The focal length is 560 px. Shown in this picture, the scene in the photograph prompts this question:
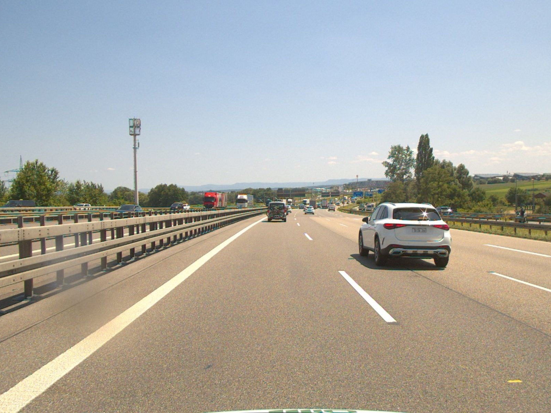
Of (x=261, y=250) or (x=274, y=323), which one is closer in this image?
(x=274, y=323)

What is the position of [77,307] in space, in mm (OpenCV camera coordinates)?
(-2996, 1465, 8473)

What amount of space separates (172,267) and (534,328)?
9.04m

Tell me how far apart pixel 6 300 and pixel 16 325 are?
2.15 meters

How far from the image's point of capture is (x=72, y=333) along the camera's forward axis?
22.0 ft

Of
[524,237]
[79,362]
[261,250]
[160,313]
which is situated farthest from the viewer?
[524,237]

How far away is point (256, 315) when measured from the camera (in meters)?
7.93

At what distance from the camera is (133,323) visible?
7306 mm

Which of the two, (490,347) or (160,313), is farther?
(160,313)

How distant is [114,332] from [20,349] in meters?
1.15

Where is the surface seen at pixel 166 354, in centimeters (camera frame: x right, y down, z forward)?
(-113, 146, 577)

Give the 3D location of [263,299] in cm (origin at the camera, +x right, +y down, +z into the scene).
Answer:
(-20, 147, 919)

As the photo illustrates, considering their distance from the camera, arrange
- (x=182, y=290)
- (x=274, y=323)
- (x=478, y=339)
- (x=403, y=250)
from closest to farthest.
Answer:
(x=478, y=339) < (x=274, y=323) < (x=182, y=290) < (x=403, y=250)

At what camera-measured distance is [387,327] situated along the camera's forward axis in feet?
23.3

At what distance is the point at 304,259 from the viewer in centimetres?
1598

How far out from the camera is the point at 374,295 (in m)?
9.66

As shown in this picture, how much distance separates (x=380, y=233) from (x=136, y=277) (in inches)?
250

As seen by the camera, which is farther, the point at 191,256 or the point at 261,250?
the point at 261,250

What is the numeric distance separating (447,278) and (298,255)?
5.88 m

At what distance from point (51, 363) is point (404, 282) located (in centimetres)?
763

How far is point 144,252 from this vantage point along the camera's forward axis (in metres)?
17.1

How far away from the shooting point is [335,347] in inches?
242

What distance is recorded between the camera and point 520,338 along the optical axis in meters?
6.61
